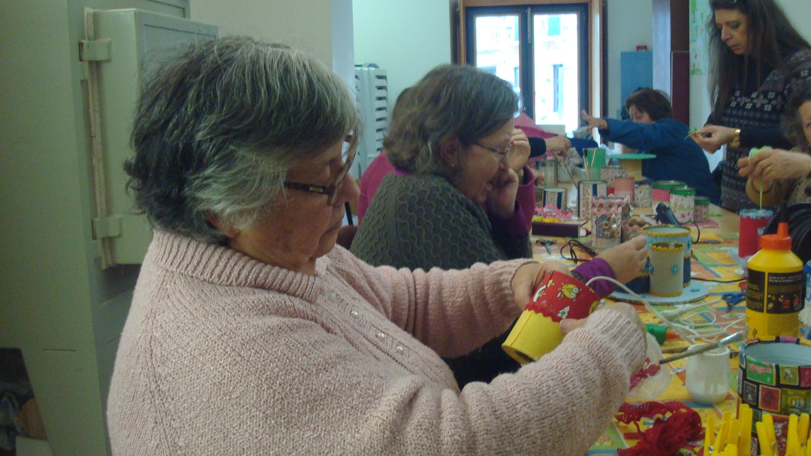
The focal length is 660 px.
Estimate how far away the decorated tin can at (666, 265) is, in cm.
157.7
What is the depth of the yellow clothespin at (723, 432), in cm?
76.0
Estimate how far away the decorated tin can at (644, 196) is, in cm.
285.2
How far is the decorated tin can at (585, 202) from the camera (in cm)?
262.9
